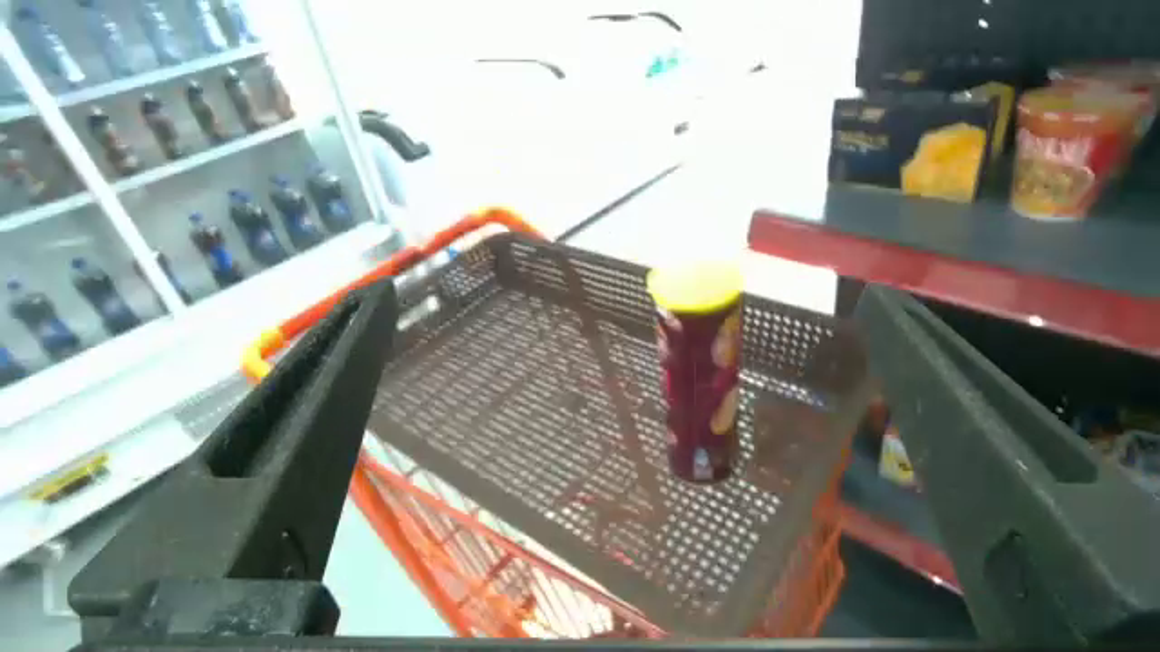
How wide is the can at pixel (695, 290) where the fingers would close on it?
[A] 6 cm [B] 29 cm [C] 17 cm [D] 10 cm

A

Checking: how far is the can at pixel (695, 290) from my camera right now?
[A] 43 cm [B] 18 cm [C] 28 cm

A

